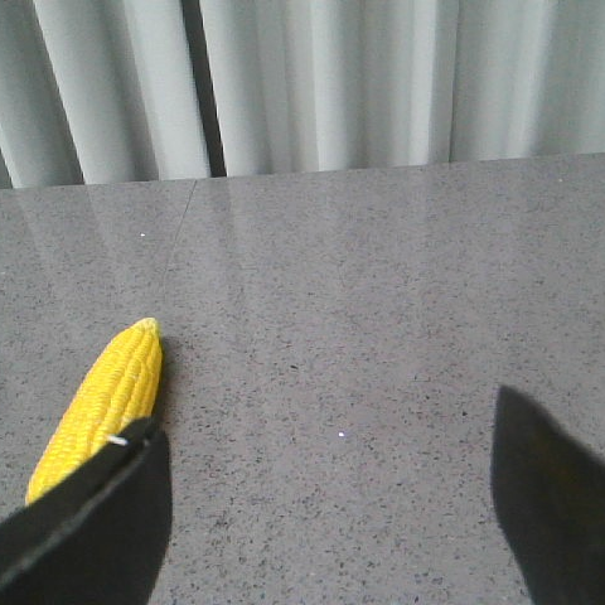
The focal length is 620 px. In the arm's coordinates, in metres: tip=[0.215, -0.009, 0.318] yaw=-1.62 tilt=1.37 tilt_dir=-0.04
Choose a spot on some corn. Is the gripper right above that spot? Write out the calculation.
Corn: at (117, 390)
Spot straight below the gripper: below the image
Error right in the image ≈ -0.142 m
Error up in the image ≈ 0.206 m
Image right, in the arm's axes = (cos(yaw), sin(yaw)) = (cos(-1.62), sin(-1.62)) = (-0.049, -0.999)
Image up, in the arm's axes = (-sin(yaw), cos(yaw)) = (0.999, -0.049)
Move = error right × image right + error up × image up = -0.142 × (-0.049, -0.999) + 0.206 × (0.999, -0.049) = (0.213, 0.132) m
Goal = tip + move = (0.215, -0.009) + (0.213, 0.132) = (0.428, 0.123) m
Length of the move = √(0.213² + 0.132²) = 0.251 m
Lined up (within 0.02 m)? 0.251 ≥ 0.02, so no
